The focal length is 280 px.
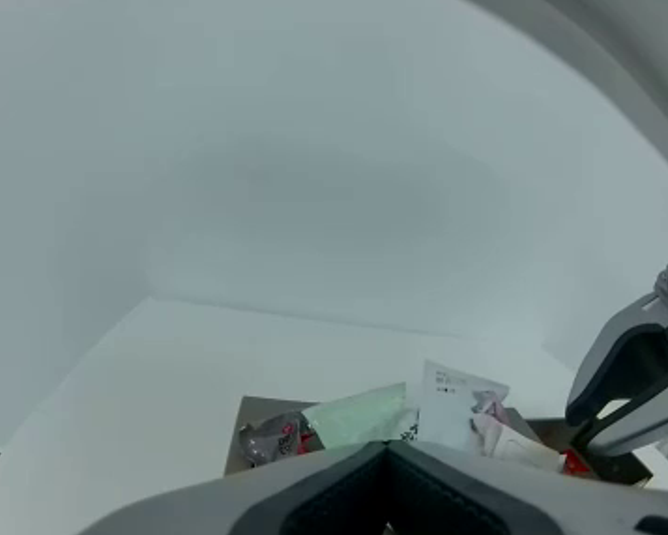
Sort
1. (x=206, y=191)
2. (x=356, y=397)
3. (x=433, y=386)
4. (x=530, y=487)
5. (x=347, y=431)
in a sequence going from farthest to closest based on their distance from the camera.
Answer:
(x=206, y=191), (x=433, y=386), (x=356, y=397), (x=347, y=431), (x=530, y=487)

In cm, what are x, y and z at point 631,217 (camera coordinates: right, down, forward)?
(66.4, -14.1, 43.6)

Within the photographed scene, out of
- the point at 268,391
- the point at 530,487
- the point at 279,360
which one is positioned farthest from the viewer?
the point at 279,360

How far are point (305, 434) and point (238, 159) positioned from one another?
1.186 ft

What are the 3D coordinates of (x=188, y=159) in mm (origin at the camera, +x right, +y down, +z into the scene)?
(-206, -153, 382)

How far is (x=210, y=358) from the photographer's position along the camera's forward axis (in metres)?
0.319

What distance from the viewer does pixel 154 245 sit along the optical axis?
0.413 meters

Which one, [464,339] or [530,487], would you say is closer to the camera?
[530,487]

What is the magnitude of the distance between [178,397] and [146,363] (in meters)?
0.068

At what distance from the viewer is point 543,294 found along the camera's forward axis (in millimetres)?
477

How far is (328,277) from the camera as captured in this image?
1.456ft

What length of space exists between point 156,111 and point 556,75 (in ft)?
2.067

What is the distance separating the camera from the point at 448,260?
445 mm

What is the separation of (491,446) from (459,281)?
344mm

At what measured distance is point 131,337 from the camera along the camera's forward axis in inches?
12.58

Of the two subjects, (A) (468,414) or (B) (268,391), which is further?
(B) (268,391)

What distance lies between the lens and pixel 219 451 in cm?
20.4

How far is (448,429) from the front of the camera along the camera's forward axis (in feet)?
0.536

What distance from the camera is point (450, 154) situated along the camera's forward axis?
0.396 metres

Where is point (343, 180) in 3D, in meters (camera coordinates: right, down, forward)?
(0.012, -0.124, 0.402)

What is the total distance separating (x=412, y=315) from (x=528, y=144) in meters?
0.357

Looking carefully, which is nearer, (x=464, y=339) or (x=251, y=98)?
(x=251, y=98)

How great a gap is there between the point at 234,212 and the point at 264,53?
0.732 ft
